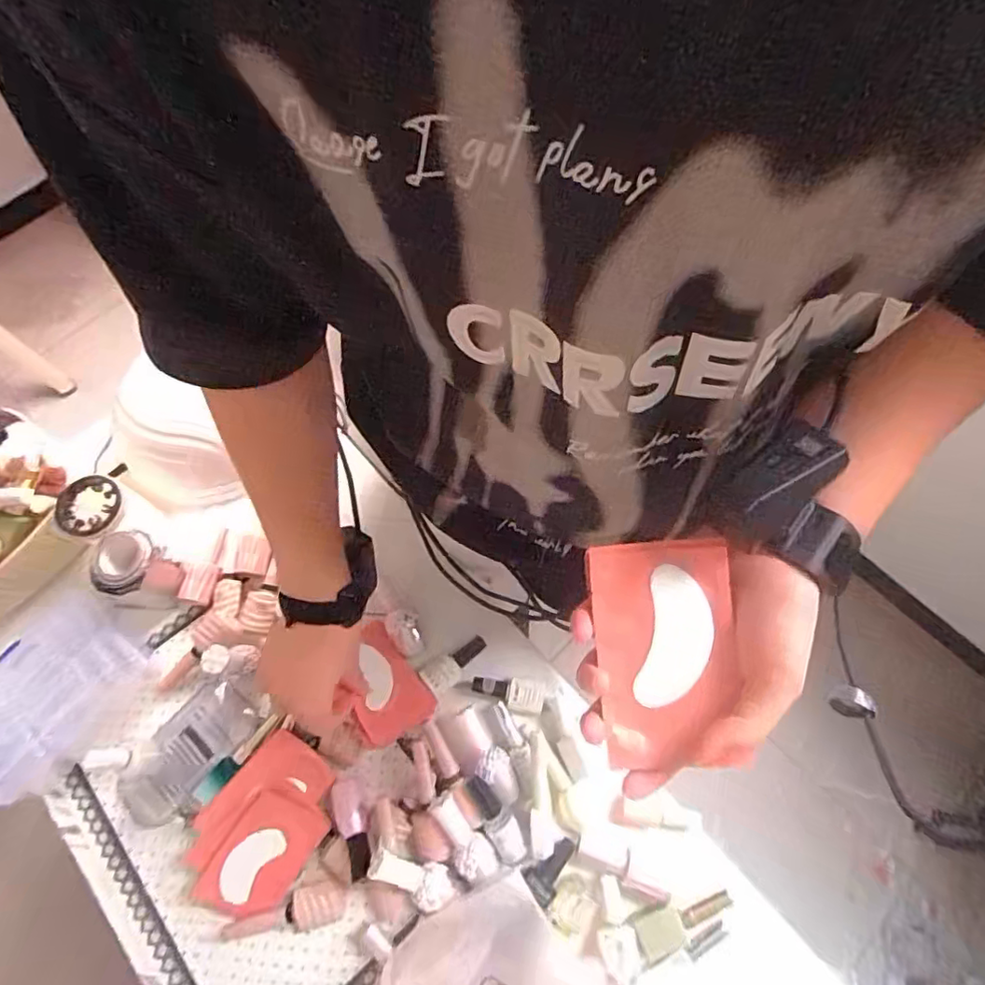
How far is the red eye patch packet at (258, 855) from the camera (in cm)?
50.7
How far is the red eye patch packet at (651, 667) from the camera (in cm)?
29.0
